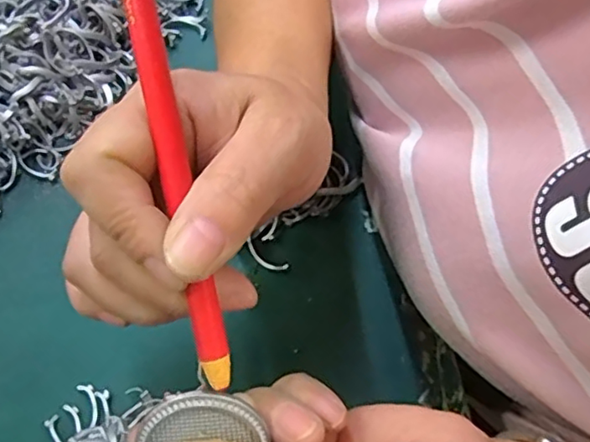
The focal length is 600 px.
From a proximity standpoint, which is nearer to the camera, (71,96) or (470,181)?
(470,181)

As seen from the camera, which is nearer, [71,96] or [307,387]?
[307,387]

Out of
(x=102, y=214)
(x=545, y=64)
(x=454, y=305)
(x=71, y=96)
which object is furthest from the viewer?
(x=71, y=96)

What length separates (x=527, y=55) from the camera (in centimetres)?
19.3

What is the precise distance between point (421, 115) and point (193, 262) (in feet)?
0.426

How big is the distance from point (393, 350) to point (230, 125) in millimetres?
157

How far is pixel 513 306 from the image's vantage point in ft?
0.624

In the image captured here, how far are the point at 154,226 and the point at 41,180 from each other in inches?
8.60

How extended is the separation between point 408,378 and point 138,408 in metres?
0.126

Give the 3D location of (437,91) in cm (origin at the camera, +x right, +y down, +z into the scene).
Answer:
(5.2, -4.9, 23.2)

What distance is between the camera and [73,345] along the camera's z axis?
296 mm

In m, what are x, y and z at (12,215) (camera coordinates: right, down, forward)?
(-0.167, -0.003, 0.335)

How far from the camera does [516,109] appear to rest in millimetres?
201

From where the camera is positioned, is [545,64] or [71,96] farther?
[71,96]

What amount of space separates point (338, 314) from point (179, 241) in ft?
0.505

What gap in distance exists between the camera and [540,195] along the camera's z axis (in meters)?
0.180

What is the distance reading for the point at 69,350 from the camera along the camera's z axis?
0.295m

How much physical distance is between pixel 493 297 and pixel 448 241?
25mm

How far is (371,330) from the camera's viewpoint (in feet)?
0.976

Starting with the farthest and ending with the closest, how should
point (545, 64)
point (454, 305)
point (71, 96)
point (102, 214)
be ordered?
point (71, 96), point (454, 305), point (545, 64), point (102, 214)

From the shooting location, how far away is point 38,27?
35.4 cm

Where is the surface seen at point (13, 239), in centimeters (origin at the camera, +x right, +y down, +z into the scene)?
(-16.2, 1.1, 32.8)

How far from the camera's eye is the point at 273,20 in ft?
0.827
